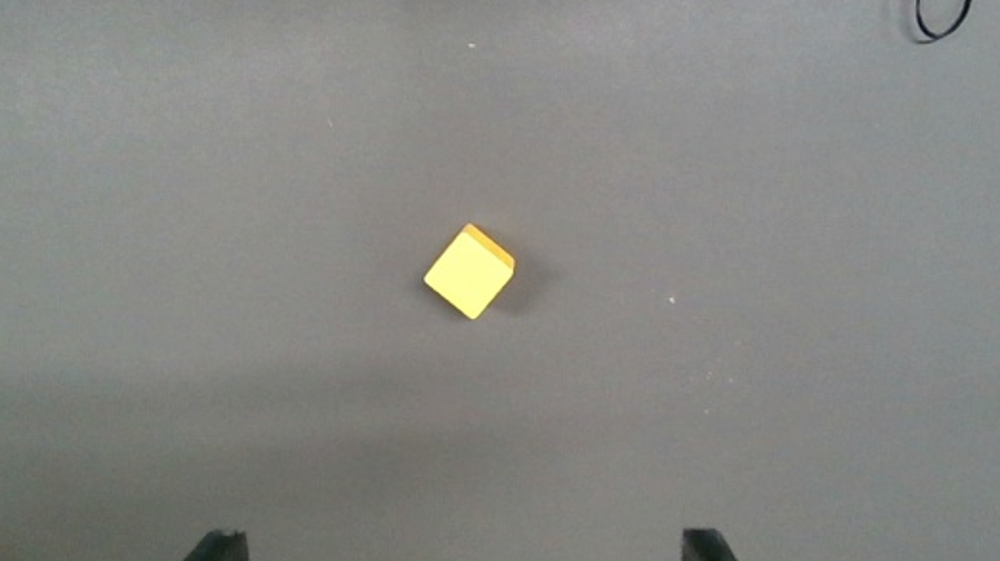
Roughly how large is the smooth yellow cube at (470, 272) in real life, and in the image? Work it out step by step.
Physical size ≈ 5.6 cm
Opposite edges: (448, 300), (494, 243)
Apparent size = sqrt((494 - 448)^2 + (300 - 243)^2) = 73 px
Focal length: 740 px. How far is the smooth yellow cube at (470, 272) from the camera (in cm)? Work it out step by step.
Depth = focal length * physical size / apparent size = 740 * 5.6 / 73 = 56.8 cm
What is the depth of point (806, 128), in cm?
57.2
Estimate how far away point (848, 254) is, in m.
0.592
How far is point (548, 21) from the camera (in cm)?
56.6
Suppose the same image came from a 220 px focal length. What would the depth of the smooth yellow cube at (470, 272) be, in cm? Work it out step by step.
Depth = focal length * physical size / apparent size = 220 * 5.6 / 73 = 16.9 cm
